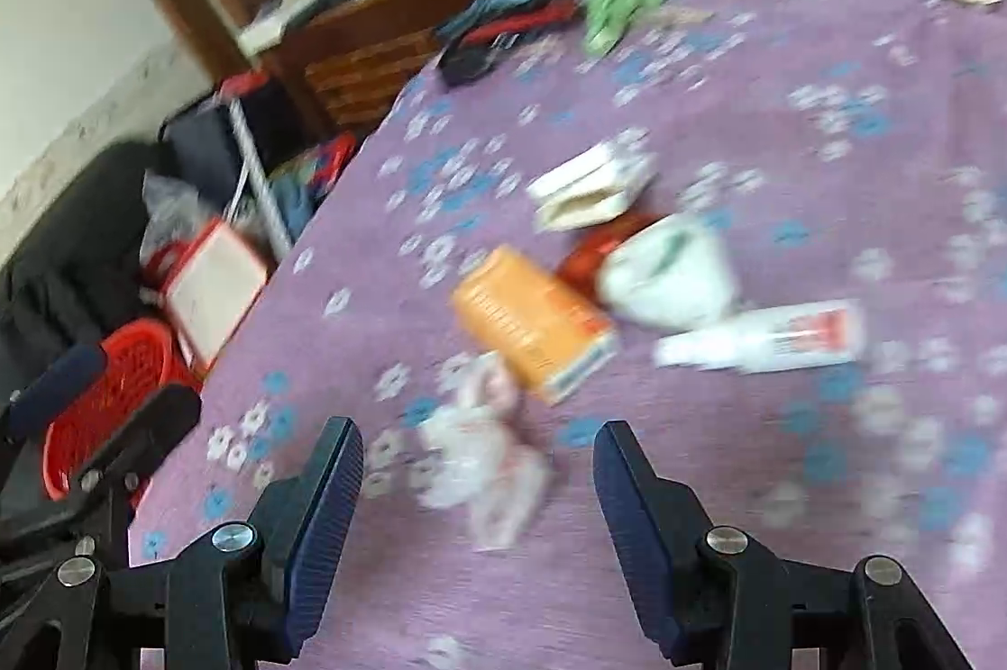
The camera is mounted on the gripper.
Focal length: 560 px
the orange box located at x=553, y=339 est. width = 5 centimetres
straight-line distance the orange box located at x=553, y=339 to the bottle located at x=803, y=334 = 13 centimetres
distance from camera to the bottle located at x=803, y=334 = 22 centimetres
camera-to-orange box located at x=553, y=339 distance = 29 centimetres
